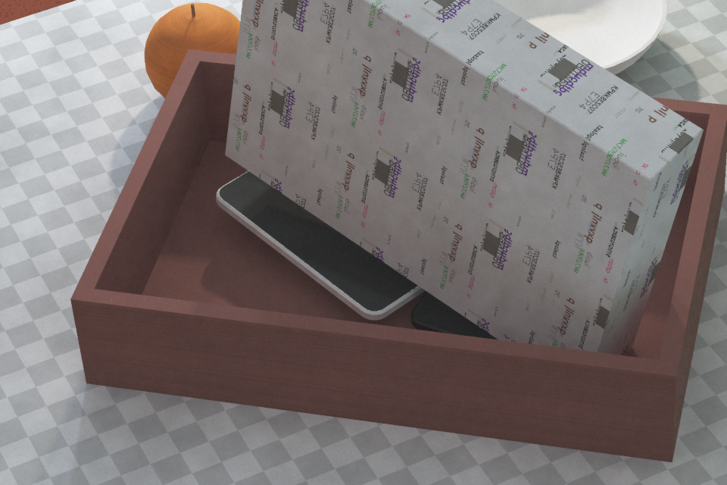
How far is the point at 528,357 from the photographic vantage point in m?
1.433

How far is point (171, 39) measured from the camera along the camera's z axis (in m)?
1.703

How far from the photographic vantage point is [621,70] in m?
1.714

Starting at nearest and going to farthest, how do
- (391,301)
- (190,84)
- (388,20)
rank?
1. (388,20)
2. (391,301)
3. (190,84)

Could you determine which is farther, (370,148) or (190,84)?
(190,84)

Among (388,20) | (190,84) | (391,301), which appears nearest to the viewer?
(388,20)

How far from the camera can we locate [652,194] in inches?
54.07

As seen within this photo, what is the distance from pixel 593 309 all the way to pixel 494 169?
0.345 ft

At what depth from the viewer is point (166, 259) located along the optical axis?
1624mm

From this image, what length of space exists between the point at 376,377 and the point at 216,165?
28.3cm

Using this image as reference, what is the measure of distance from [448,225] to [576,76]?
14.5 cm

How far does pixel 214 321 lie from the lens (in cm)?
147.7

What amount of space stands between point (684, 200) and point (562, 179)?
0.260m

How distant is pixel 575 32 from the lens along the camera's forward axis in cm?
178.6

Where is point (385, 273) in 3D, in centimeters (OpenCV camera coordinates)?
(1.5, 2.1, 157.2)

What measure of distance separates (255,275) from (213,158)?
0.130 meters

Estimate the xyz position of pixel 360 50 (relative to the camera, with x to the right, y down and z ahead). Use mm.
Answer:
(-2, -117, 1453)

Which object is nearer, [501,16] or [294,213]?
[501,16]

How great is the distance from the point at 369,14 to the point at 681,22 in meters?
0.437

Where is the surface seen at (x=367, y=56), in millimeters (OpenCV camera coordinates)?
(3, -113, 1452)

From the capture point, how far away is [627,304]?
1.466 meters

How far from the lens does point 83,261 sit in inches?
64.26
